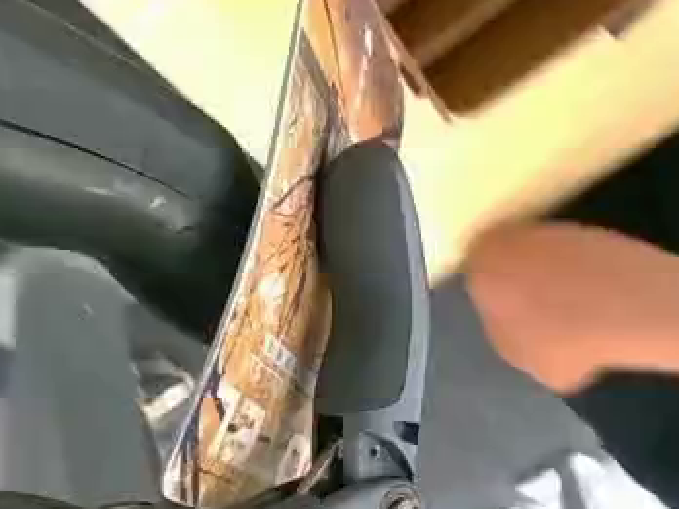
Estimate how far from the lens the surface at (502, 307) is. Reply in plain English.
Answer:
Maybe 657 mm.
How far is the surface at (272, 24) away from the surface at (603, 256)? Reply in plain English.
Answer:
Looks like 304 mm.
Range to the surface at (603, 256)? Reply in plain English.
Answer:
Close to 620 mm.
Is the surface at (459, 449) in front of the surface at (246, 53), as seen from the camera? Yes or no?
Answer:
No.
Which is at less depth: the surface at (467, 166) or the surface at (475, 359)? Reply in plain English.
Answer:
The surface at (467, 166), it seems.
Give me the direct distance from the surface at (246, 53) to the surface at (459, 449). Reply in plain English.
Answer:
I'd say 2809 mm.
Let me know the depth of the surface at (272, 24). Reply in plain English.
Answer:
460 mm or so.
